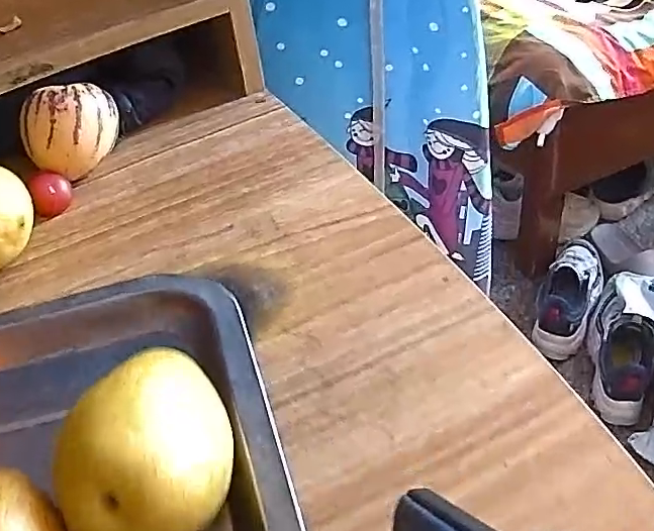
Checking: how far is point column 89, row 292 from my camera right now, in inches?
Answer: 11.9 inches
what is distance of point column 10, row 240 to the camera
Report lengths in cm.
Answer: 32.2 centimeters
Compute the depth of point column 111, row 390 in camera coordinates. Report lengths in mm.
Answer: 211 millimeters
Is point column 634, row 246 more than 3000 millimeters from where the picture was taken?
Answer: nope
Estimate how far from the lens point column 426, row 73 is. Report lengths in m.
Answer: 0.561 meters
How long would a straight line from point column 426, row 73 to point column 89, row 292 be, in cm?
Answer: 35.0 centimeters
